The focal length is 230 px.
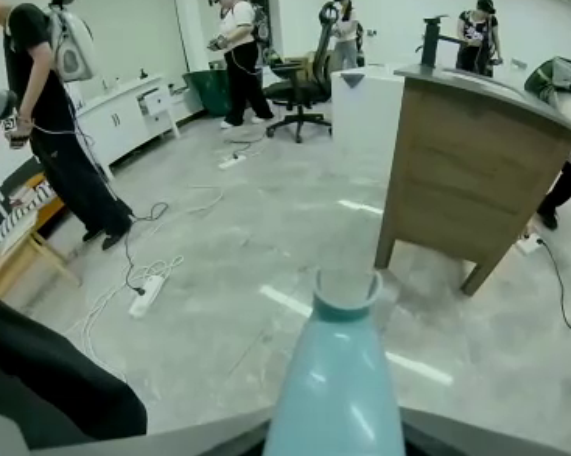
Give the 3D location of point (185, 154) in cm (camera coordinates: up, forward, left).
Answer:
(74.0, 237.7, 99.2)

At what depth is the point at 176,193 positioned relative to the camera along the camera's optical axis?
1.793 m

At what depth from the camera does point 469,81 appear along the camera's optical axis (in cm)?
48.0

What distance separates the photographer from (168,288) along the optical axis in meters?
1.101

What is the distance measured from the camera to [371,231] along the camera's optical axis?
115.9 centimetres

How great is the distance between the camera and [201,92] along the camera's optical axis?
3.193 metres

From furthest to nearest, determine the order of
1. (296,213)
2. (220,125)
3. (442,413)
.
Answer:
(220,125), (296,213), (442,413)

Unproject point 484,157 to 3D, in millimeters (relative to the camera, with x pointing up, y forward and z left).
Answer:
(217, 493, -508)

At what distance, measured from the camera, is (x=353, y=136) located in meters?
1.921

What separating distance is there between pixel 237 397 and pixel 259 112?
9.231ft

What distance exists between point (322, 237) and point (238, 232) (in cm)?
45.9

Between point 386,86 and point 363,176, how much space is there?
0.713m

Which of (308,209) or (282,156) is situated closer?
(308,209)

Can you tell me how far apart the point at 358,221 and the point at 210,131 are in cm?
232.0

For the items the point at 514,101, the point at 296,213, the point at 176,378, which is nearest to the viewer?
the point at 514,101

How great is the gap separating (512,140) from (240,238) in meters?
1.191

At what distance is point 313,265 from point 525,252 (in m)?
1.174

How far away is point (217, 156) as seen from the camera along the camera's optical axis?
2183 millimetres

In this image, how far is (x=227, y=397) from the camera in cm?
67.7

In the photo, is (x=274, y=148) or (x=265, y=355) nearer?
(x=265, y=355)

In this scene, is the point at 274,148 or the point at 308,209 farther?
the point at 274,148

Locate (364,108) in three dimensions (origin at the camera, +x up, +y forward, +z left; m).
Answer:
(0.958, 1.740, -0.573)

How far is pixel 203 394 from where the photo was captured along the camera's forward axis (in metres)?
0.698
